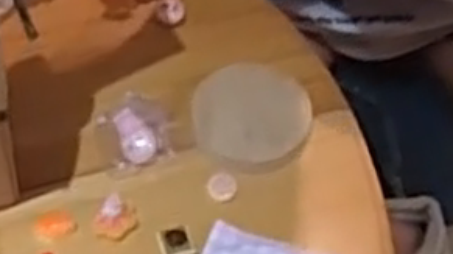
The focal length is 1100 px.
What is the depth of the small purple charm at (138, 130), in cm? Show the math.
Opposite edges: (124, 94), (153, 164)
Real size ~ 4.5 cm
Size in pixels = sqrt((153 - 124)**2 + (164 - 94)**2) = 76 px
Distance = focal length * real size / size in pixels = 1100 * 4.5 / 76 = 65.1 cm
